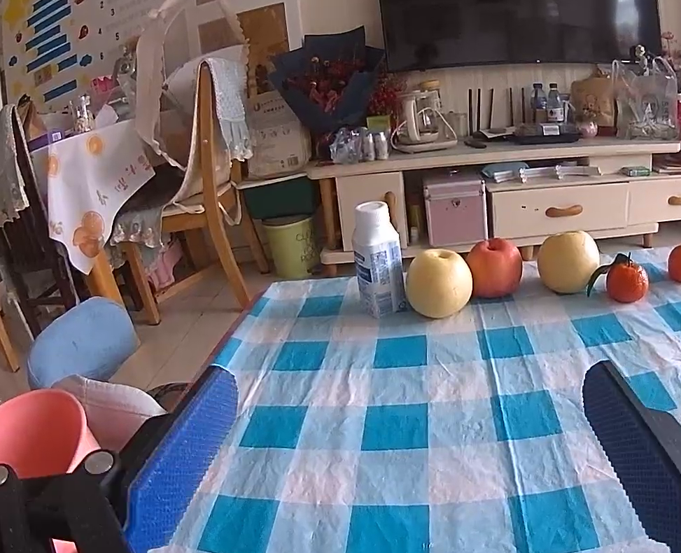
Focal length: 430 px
pixel 590,295 depth (from camera) (mm): 474
deeper of pixel 575,38 and pixel 358,261: pixel 575,38
lens-to-pixel 314,148 distance (mm): 1652
